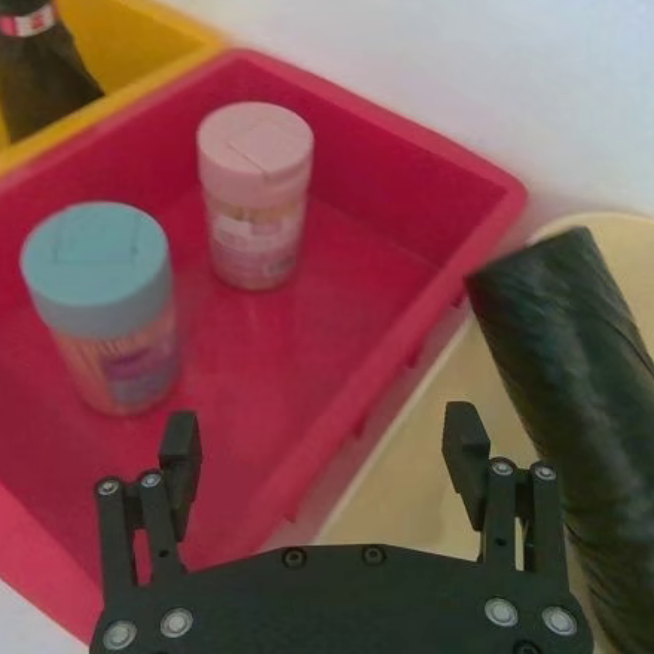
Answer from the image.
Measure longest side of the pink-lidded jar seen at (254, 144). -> About 8.8 centimetres.
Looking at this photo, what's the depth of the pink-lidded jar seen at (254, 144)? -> About 24.5 centimetres.
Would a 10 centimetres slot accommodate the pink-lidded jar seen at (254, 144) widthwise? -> Yes.
